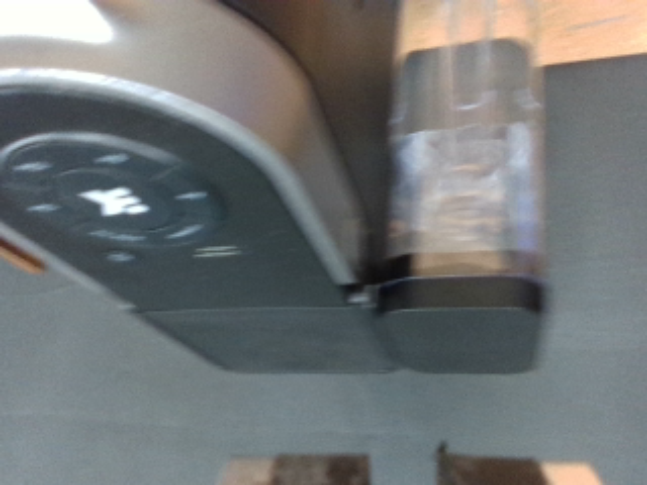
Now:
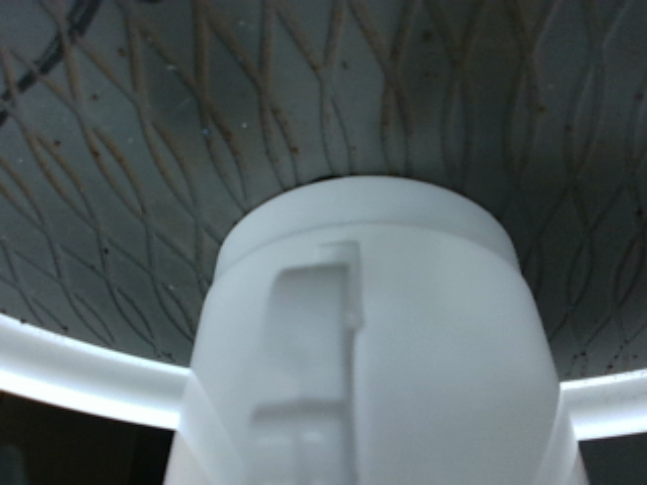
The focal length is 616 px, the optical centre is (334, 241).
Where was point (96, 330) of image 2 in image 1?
out of view
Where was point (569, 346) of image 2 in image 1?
out of view
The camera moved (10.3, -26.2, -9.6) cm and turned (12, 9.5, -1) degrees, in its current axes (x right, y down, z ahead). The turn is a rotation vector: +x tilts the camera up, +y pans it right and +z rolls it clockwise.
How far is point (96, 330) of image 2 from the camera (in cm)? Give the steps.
Same point in image 1: out of view, so can't triangulate
Estimated depth ≈ 14.9 cm
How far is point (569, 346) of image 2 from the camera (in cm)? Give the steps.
Same point in image 1: out of view, so can't triangulate
Estimated depth ≈ 15.4 cm
